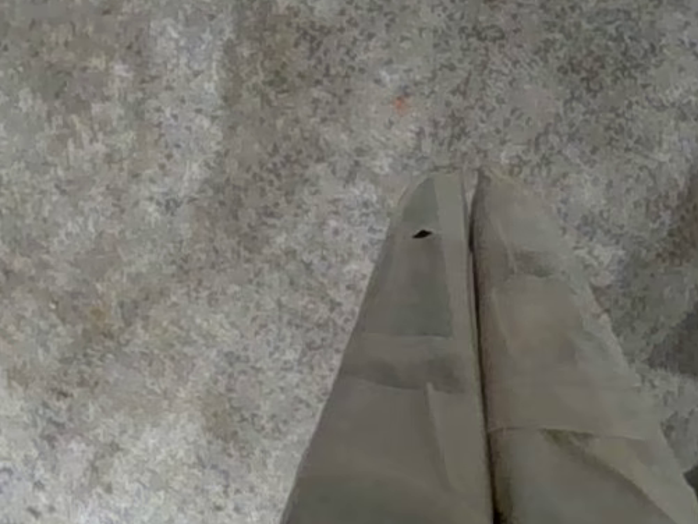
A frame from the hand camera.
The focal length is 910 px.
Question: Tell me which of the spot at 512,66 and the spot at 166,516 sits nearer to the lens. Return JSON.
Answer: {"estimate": "spot at 512,66"}

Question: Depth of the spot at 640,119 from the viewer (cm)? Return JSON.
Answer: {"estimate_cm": 43.1}

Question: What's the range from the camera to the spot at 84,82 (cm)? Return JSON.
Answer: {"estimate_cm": 44.6}

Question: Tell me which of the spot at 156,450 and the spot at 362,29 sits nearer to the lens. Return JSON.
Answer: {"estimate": "spot at 362,29"}

